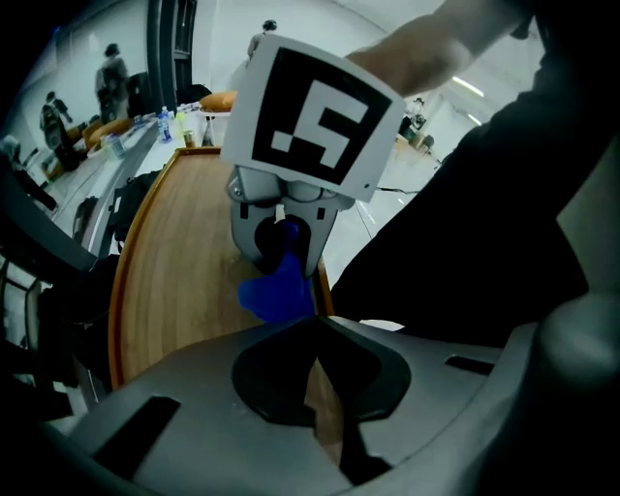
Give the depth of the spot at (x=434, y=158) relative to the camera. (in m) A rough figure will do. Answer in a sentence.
I'd say 3.55 metres.
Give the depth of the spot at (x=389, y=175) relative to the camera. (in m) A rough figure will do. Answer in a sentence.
I'd say 2.14 metres.
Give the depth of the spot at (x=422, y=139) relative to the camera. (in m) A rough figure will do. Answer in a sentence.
I'd say 3.46 metres.
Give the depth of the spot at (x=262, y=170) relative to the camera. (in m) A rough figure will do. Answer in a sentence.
I'd say 0.09 metres.
